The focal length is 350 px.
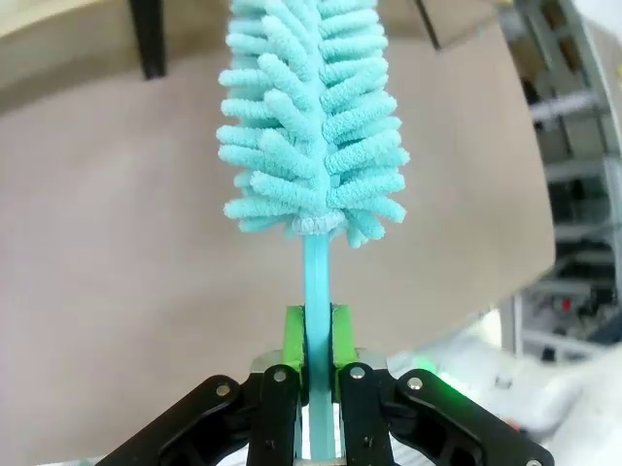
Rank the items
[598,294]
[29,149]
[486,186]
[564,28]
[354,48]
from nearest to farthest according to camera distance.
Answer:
[354,48] → [29,149] → [486,186] → [598,294] → [564,28]

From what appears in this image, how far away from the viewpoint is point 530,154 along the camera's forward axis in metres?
0.546

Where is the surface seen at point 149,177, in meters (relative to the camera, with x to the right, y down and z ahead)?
(-0.171, -0.064, 0.343)

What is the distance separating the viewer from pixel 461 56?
1.608 feet

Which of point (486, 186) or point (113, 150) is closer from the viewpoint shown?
point (113, 150)

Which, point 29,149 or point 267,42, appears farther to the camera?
point 29,149

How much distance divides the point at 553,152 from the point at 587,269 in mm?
780

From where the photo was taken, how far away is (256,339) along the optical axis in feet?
1.264

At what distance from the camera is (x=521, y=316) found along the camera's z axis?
178.8 centimetres

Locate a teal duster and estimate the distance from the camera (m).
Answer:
(312, 127), 0.112 m

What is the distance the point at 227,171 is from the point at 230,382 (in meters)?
0.302

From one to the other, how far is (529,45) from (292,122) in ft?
8.266

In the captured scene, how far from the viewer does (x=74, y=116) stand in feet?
1.016

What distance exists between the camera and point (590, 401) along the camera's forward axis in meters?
0.348

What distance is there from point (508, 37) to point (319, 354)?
7.803 feet

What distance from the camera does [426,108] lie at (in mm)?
462

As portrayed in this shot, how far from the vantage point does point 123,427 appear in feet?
1.085

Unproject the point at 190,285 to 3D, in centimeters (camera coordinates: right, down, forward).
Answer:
(-12.9, 5.1, 36.0)
